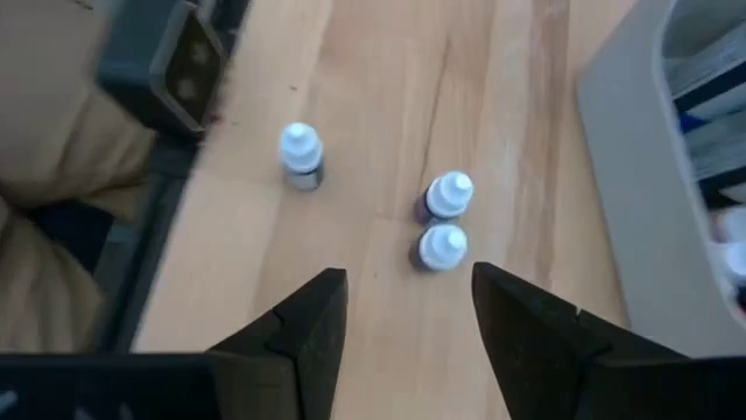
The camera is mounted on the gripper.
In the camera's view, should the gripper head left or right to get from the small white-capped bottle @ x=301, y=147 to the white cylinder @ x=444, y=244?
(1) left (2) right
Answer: (2)
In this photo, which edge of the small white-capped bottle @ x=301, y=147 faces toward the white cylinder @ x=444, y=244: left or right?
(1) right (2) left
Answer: (1)
